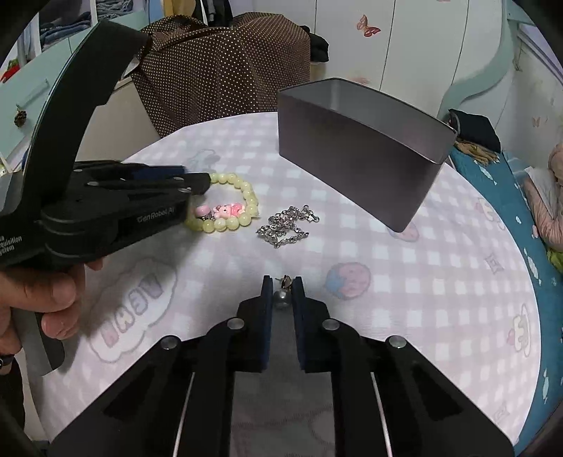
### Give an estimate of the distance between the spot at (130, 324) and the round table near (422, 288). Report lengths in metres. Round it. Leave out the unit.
0.20

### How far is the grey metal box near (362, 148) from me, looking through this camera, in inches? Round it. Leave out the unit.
5

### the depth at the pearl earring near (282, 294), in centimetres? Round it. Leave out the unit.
12

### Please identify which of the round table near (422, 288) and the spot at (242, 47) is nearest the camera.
round table near (422, 288)

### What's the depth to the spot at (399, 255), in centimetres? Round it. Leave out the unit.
14

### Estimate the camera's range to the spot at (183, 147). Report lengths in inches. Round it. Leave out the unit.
9

